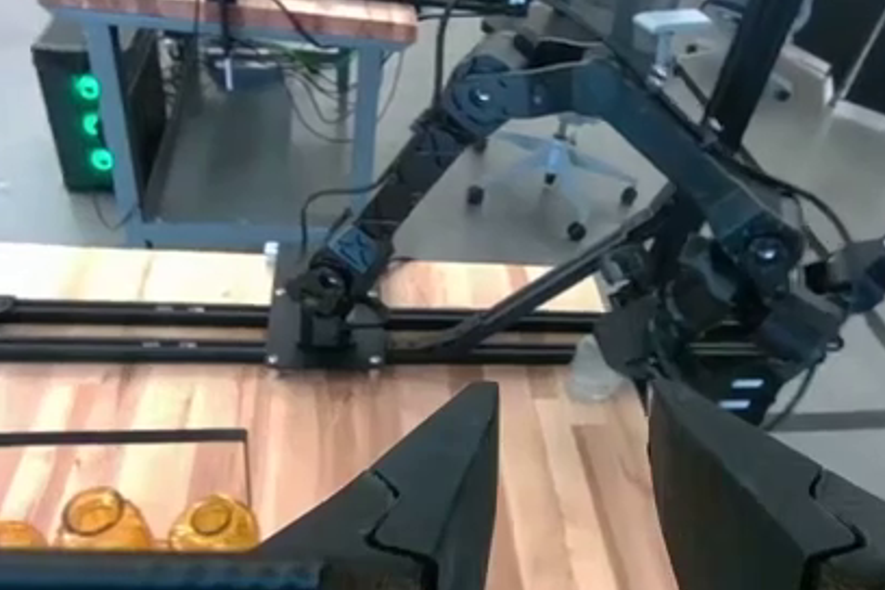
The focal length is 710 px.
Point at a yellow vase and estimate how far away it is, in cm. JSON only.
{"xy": [217, 526], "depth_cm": 48.3}
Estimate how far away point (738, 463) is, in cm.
7.7
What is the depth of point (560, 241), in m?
2.42
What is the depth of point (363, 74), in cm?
163.9
